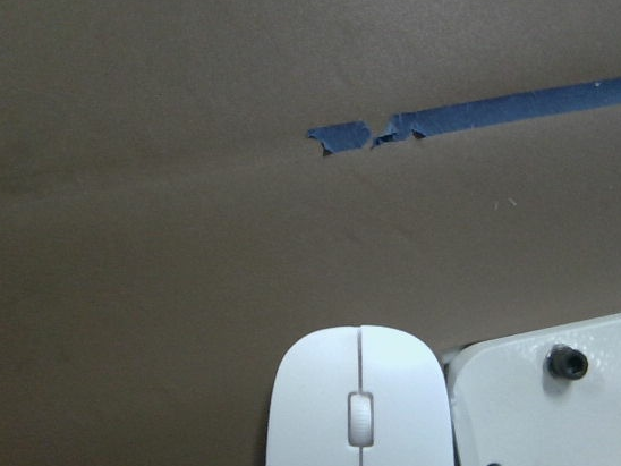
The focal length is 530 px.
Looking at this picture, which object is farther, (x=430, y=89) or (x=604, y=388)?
(x=430, y=89)

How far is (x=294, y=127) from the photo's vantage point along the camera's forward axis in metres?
0.191

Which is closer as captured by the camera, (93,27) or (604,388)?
(604,388)

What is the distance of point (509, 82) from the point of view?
0.195 metres

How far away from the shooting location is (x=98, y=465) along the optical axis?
177mm

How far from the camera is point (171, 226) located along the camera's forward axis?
0.186m

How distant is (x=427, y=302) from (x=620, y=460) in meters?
0.081

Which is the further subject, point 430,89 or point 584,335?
point 430,89

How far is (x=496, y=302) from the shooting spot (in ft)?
0.611

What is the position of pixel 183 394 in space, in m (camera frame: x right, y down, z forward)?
(-0.044, 0.055, 0.180)

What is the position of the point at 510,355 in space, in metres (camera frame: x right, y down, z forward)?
(0.066, 0.040, 0.171)

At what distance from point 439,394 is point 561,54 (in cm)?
13.3

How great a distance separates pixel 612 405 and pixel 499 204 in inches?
3.04

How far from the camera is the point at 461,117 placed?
19.3 centimetres

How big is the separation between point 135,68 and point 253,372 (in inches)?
4.54

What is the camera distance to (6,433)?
0.582 ft

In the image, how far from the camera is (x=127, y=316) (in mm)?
183

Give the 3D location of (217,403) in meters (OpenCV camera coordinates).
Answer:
(-0.032, 0.058, 0.180)

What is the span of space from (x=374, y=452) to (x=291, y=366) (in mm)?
36

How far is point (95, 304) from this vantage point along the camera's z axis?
183 mm
